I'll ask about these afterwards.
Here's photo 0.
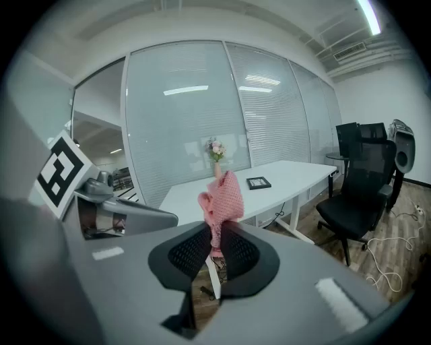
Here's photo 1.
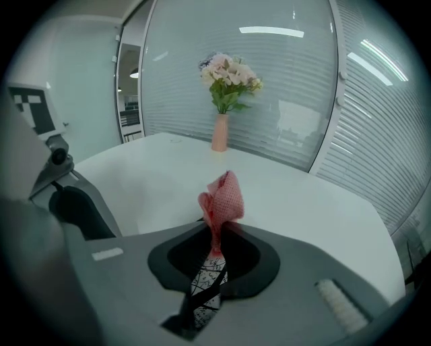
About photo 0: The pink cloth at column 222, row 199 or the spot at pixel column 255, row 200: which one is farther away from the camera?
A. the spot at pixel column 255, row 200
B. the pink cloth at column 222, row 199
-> A.
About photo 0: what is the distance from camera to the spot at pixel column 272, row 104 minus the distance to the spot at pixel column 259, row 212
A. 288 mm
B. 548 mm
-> B.
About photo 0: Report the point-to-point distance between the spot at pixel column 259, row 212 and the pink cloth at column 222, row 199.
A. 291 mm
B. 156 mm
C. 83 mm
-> A.
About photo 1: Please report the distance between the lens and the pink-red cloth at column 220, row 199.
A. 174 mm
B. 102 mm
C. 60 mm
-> B.
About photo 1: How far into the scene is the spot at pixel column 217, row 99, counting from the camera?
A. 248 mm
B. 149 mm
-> A.
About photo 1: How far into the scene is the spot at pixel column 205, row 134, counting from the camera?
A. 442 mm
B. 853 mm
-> A.
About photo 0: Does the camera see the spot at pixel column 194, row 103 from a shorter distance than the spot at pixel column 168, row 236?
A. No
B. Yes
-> A.
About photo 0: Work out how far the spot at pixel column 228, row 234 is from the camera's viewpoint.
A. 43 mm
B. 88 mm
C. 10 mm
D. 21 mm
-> B.
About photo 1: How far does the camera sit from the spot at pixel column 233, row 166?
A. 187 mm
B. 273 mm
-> B.
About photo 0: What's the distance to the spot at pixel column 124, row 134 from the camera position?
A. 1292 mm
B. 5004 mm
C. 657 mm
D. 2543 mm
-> C.
